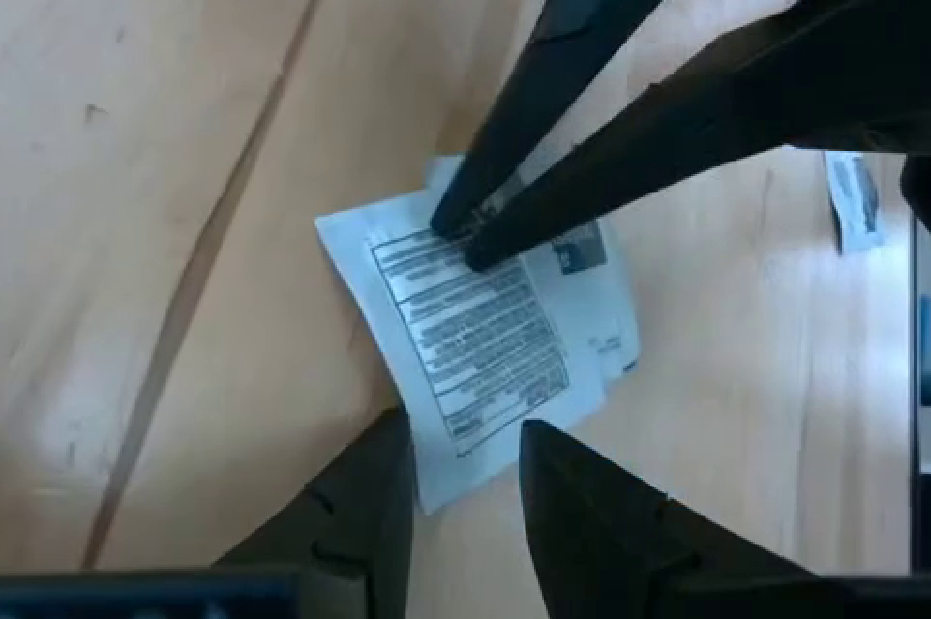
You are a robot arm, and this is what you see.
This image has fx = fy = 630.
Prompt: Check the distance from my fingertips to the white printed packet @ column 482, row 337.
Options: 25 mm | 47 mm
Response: 25 mm

